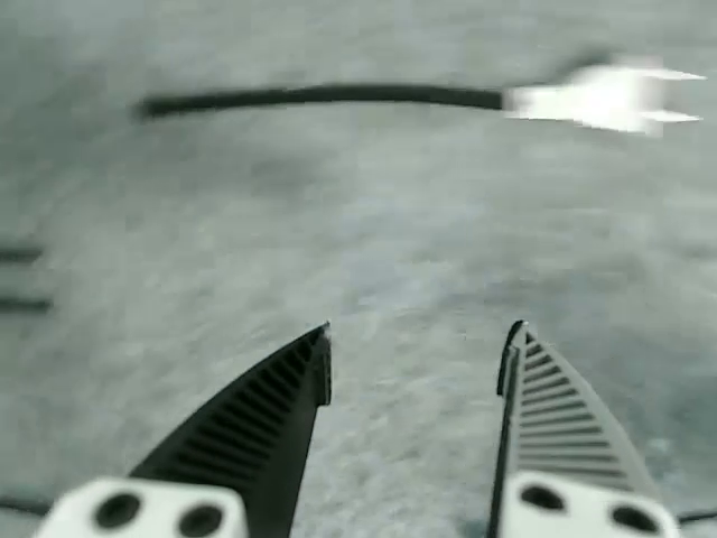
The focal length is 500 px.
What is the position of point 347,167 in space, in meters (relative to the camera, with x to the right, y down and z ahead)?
(-0.004, -0.036, 0.179)

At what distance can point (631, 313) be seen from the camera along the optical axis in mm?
192

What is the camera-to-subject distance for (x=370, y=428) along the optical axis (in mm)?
213

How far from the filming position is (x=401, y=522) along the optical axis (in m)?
0.230

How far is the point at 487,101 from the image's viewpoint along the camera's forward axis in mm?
170

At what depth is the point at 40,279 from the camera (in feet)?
0.649

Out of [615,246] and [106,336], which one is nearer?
[615,246]

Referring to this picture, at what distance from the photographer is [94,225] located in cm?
19.0

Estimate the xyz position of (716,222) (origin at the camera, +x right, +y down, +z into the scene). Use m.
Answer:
(0.127, -0.017, 0.179)

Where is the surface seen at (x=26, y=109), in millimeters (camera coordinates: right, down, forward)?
(-116, -56, 177)

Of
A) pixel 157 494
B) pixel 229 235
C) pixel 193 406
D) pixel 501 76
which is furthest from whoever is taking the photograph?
pixel 193 406

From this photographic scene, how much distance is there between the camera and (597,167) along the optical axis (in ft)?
0.575

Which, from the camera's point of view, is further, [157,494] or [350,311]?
[350,311]

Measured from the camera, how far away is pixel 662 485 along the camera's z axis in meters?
0.218

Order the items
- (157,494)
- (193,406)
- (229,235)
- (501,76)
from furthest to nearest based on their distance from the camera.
1. (193,406)
2. (229,235)
3. (501,76)
4. (157,494)

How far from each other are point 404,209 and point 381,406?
0.083 meters

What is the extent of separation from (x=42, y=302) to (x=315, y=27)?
14.8cm

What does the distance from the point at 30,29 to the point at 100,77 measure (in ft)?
0.088

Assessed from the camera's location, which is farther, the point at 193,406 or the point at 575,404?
the point at 193,406

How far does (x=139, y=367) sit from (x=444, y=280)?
0.129 meters

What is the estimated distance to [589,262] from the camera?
0.186 metres

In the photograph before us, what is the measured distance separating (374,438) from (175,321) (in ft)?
0.314

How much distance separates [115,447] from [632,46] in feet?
0.828
